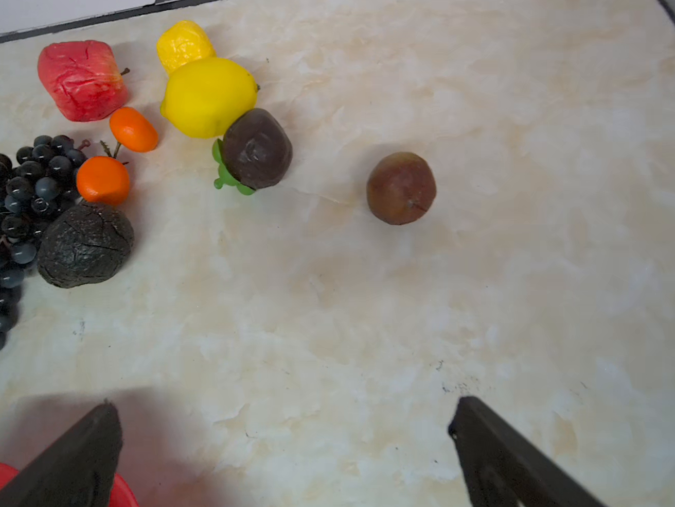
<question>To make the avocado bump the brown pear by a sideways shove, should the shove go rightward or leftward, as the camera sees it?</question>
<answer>Rightward.</answer>
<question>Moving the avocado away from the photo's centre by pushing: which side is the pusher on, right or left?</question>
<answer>Right.</answer>
